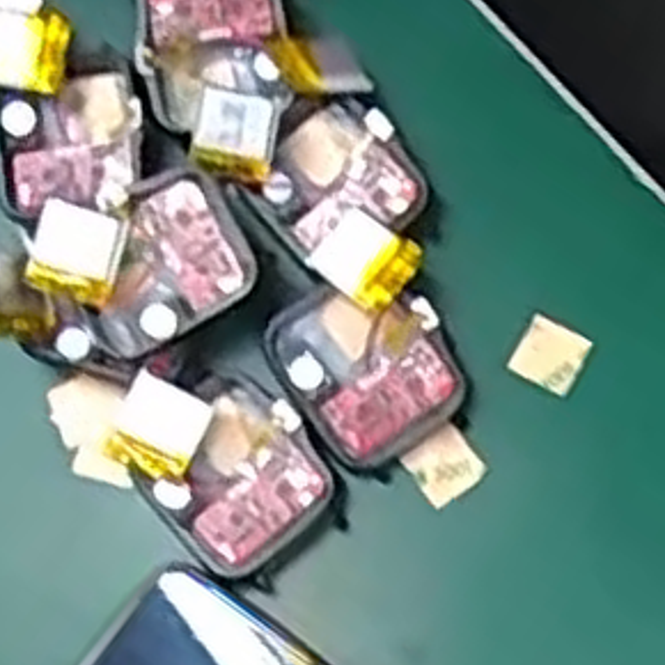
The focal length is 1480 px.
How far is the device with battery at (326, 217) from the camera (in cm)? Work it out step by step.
Edge pixels: (279, 139), (416, 276)
Physical span ≈ 4.7 cm
Span in pixels = √((416 - 279)² + (276 - 139)²) = 194 px
Depth = focal length · physical span / span in pixels = 1480 · 4.7 / 194 = 35.9 cm
